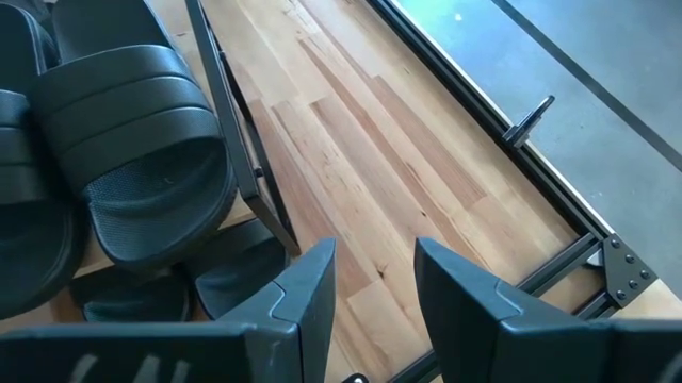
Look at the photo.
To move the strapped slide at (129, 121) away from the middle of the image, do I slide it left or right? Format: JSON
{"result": "left"}
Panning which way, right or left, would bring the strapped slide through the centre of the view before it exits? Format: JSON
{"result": "left"}
